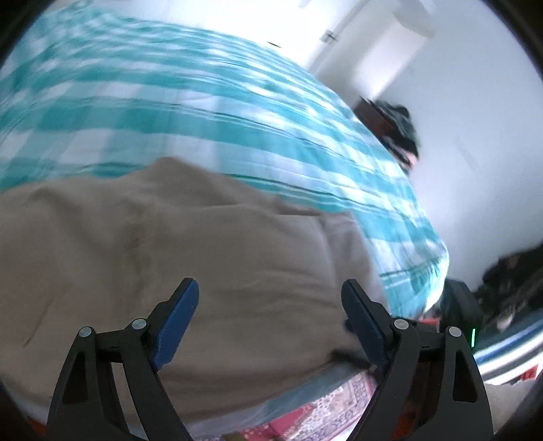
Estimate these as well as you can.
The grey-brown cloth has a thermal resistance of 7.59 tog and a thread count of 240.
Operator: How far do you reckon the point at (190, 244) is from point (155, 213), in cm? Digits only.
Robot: 5.2
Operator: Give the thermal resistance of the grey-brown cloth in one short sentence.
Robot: The grey-brown cloth has a thermal resistance of 7.59 tog.
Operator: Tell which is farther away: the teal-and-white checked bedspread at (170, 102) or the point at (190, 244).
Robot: teal-and-white checked bedspread
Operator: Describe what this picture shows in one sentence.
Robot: A dark gripper is held in front of a rumpled grey-brown cloth lying on a bed with a teal-and-white checked cover.
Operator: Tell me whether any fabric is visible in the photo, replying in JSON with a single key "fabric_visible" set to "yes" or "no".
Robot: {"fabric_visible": "yes"}
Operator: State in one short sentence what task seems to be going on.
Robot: The gripper seems to be handling or arranging a cloth on a bed.
